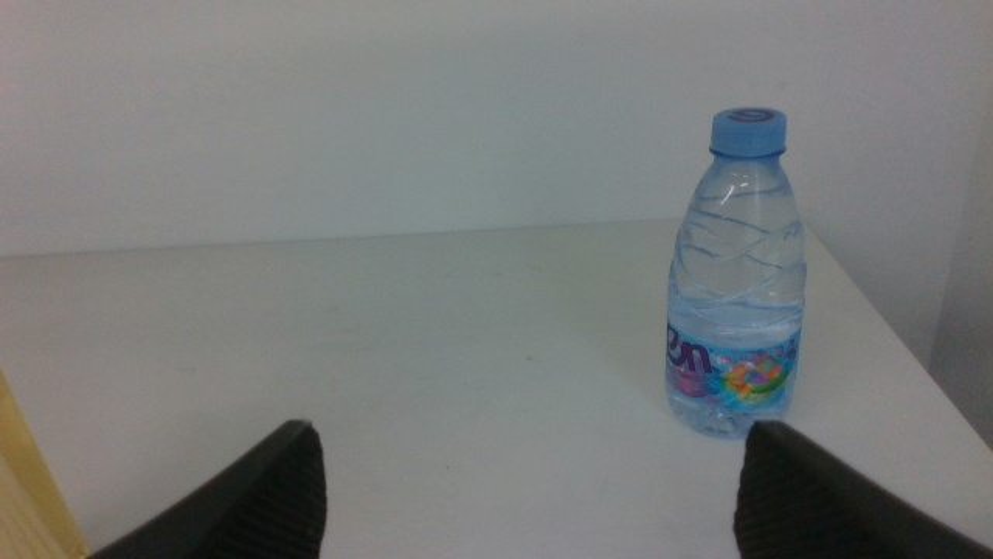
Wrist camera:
**Question:** If a gradient fades the image to black at its top edge, which of the bottle @ (739,266) or the blue cap @ (750,126) would be dimmed more?
**Answer:** the blue cap

**Question:** Starting at the middle of the photo, does the path to the bottle @ (739,266) head towards or away from the right border?
**Answer:** towards

**Question:** Nudging the blue cap @ (750,126) sideways with fingers on its right side in the camera's view: toward the gripper or away from the gripper?
**Answer:** toward the gripper

**Question:** To get rid of the bottle @ (739,266) with a single half-width crop, which side should I cut away, left or right?
**Answer:** right

